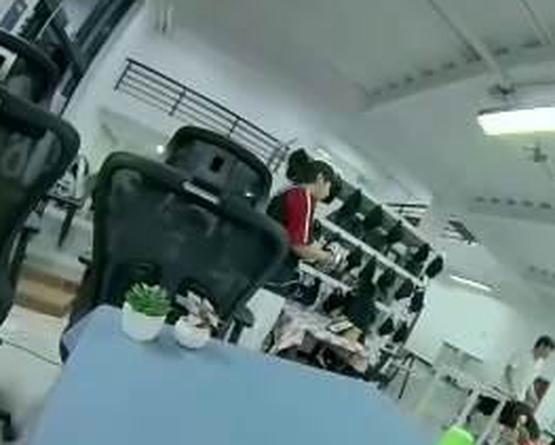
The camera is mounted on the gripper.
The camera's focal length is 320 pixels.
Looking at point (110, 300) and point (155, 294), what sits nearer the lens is point (155, 294).
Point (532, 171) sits 2.59 m from the camera.
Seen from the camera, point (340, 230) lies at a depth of 2.79 m.
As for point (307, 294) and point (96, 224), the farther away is point (307, 294).
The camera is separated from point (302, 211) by 1.91 m.
